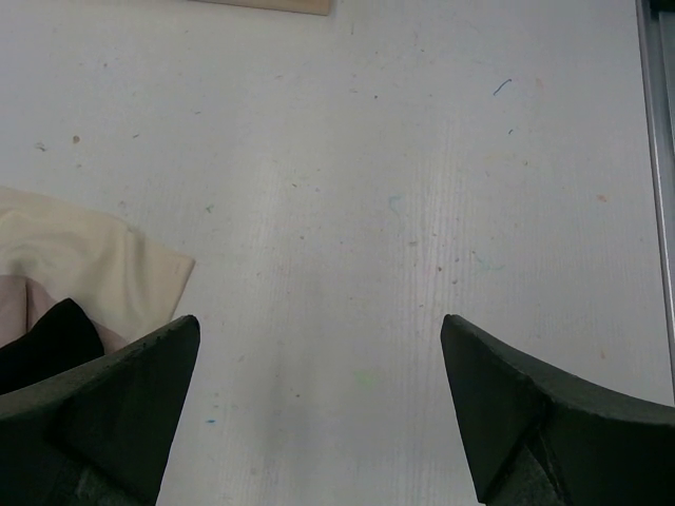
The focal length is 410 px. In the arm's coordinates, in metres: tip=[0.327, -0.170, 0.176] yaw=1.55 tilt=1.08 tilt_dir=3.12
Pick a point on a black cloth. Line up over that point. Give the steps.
Black cloth: pixel (61, 342)
Spot straight below the gripper: (327, 340)
Offset right in the picture ≈ -0.180 m
Offset up in the picture ≈ -0.004 m
Picture right, in the arm's axes = (cos(yaw), sin(yaw)) = (cos(1.55), sin(1.55)) = (0.021, 1.000)
Picture up, in the arm's axes = (-sin(yaw), cos(yaw)) = (-1.000, 0.021)
Move = offset right · picture right + offset up · picture up = -0.180 · (0.021, 1.000) + (-0.004) · (-1.000, 0.021) = (0.000, -0.180) m
Goal = tip + move = (0.327, -0.170) + (0.000, -0.180) = (0.327, -0.350) m
Distance to move = √(0.000² + (-0.180)²) = 0.180 m
Lined up to begin with (within 0.02 m)? 0.180 ≥ 0.02, so no
